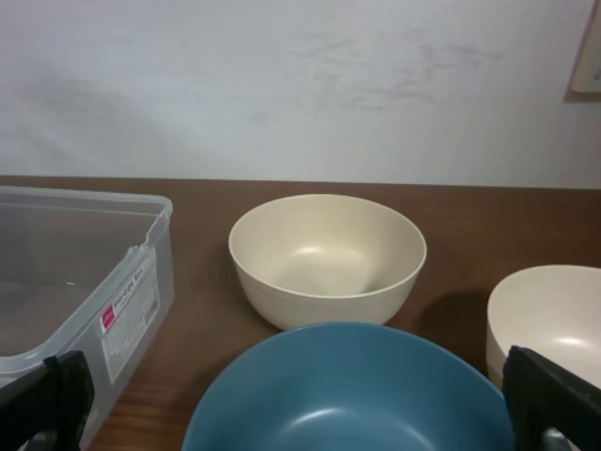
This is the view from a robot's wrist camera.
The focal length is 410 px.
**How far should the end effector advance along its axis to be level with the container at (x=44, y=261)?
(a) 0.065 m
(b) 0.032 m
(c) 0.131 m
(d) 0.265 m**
d

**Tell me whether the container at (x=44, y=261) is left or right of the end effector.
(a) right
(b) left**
b

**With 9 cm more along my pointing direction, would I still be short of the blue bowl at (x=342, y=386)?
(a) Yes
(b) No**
a

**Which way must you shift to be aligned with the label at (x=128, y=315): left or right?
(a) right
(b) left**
b

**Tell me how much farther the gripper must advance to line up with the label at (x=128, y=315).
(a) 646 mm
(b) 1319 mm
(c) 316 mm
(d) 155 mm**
d

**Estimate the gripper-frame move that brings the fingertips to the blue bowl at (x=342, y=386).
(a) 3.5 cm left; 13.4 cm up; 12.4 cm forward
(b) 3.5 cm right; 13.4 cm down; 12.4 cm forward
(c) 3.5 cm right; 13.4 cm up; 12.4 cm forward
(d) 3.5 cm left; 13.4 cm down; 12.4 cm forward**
b

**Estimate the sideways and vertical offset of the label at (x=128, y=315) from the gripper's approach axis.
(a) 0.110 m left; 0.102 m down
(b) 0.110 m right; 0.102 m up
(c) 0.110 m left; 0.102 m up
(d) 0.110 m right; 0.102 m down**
a

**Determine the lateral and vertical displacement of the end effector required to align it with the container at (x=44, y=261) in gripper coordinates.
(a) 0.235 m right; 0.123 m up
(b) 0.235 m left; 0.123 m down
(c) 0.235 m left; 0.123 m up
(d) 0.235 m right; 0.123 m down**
b

